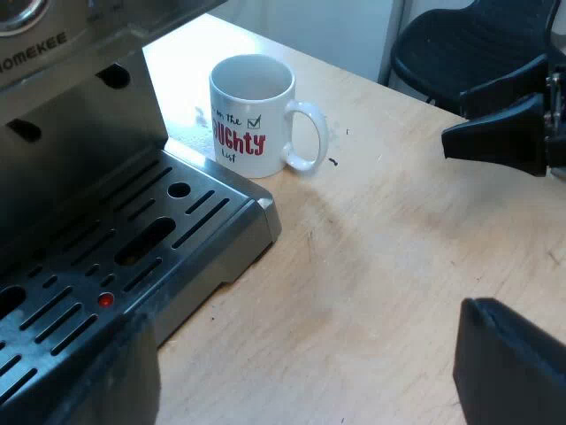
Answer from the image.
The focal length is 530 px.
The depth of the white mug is 47.2 cm.
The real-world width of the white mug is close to 10.1 cm.
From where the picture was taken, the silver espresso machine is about 40.5 cm away.
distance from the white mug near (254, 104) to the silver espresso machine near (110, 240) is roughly 17.0 cm
